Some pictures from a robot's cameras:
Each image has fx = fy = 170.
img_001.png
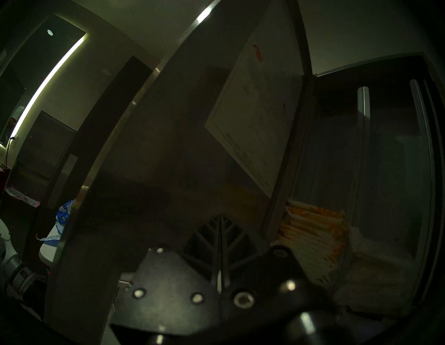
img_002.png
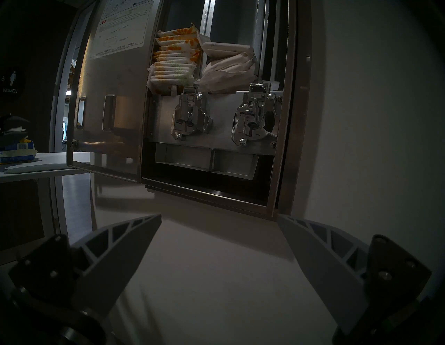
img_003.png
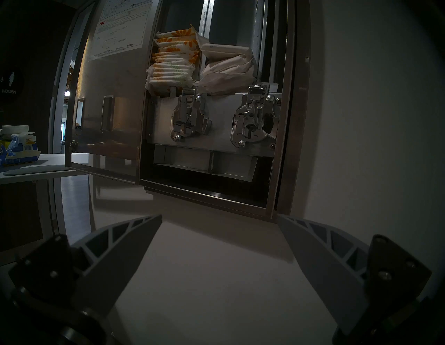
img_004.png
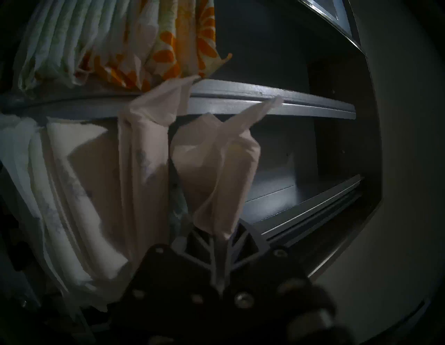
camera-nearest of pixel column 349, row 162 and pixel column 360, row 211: pixel column 360, row 211
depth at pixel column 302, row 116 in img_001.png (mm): 378
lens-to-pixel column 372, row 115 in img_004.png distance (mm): 256
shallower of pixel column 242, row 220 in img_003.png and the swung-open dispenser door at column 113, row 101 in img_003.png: pixel column 242, row 220 in img_003.png
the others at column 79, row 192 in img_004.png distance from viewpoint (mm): 67
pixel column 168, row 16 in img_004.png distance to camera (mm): 78
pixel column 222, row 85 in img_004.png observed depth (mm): 120
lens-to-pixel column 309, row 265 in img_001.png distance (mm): 227
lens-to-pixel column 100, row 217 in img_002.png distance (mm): 529
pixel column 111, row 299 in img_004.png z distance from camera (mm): 78
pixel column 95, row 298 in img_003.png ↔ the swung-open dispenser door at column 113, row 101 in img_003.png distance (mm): 452
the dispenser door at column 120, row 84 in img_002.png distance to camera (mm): 375
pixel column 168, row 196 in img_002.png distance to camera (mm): 401
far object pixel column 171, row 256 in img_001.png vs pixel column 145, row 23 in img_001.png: pixel column 145, row 23 in img_001.png
